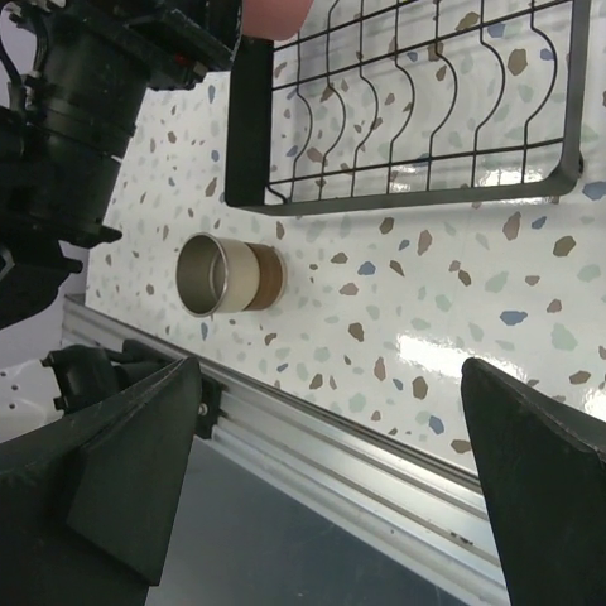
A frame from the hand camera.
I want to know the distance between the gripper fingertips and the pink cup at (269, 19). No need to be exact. About 30 cm straight-line.
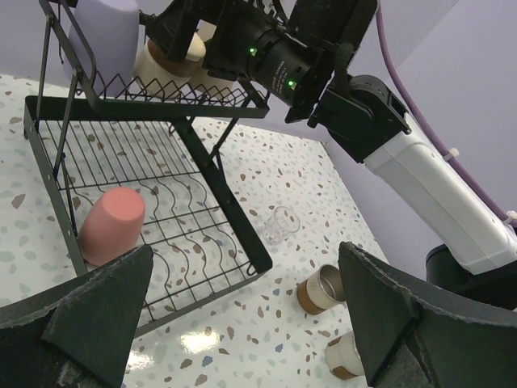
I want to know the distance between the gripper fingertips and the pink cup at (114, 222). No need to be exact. About 29 cm straight-line.
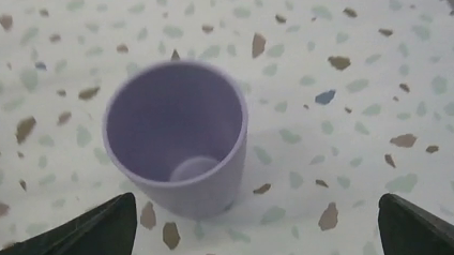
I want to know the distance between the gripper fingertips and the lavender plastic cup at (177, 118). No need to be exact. About 15 cm straight-line.
